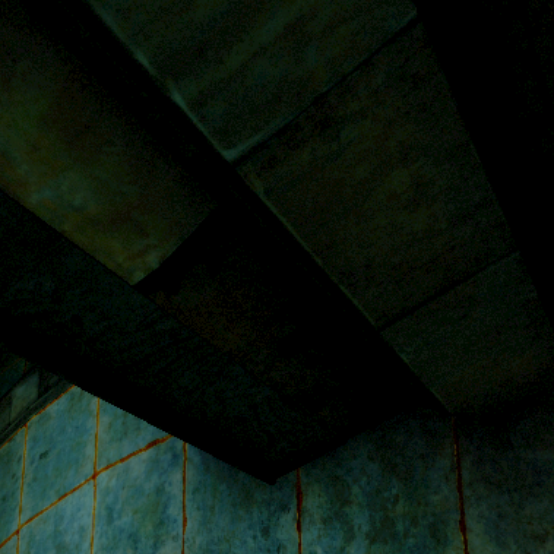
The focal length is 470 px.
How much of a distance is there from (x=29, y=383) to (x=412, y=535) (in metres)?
4.12

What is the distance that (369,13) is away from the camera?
0.96 metres

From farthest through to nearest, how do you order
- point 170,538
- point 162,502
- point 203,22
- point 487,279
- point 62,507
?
point 62,507 > point 162,502 > point 170,538 > point 487,279 > point 203,22

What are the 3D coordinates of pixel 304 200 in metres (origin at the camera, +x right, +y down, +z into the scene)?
(0.06, -0.19, 1.21)

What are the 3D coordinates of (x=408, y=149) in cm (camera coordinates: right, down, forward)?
(31, -31, 119)

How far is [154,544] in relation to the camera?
107 inches

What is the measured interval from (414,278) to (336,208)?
0.40 meters

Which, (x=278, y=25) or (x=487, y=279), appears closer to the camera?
(x=278, y=25)

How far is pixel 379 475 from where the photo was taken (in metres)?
2.27

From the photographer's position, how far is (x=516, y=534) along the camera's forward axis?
6.20 feet

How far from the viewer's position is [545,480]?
6.37 feet

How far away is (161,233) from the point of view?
137 cm

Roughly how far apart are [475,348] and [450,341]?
0.13 metres

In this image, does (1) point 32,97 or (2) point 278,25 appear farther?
(1) point 32,97

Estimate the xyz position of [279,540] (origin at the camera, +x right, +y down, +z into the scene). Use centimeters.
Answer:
(0, 131, 233)

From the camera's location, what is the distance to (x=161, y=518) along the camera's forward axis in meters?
2.79

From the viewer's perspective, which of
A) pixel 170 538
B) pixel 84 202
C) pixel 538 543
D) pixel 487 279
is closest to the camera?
pixel 84 202

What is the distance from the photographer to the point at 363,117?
1100 millimetres

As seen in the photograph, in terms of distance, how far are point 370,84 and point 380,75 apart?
0.03m

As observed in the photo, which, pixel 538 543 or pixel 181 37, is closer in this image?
pixel 181 37

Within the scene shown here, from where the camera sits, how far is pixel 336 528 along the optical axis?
7.31ft

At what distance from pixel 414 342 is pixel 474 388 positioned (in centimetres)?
48

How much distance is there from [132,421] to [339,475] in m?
1.77
